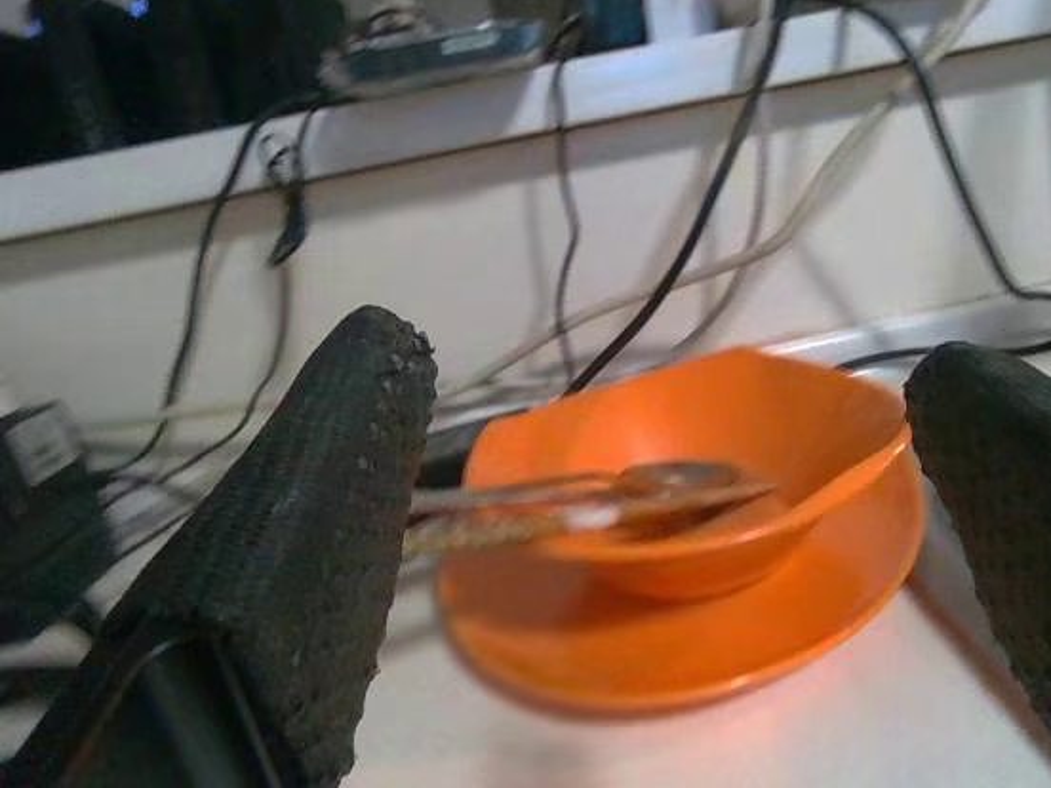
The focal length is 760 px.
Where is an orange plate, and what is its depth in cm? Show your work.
Pixel: (556, 636)
Opposite edges: (464, 653), (917, 552)
Apparent size = sqrt((917 - 464)^2 + (653 - 552)^2) = 464 px
Actual size: about 17.9 cm
Distance = focal length * actual size / apparent size = 760 * 17.9 / 464 = 29.3 cm
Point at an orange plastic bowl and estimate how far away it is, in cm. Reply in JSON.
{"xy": [819, 431], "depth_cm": 36.4}
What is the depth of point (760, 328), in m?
0.513
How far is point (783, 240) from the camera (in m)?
0.415
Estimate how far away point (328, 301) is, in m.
0.483
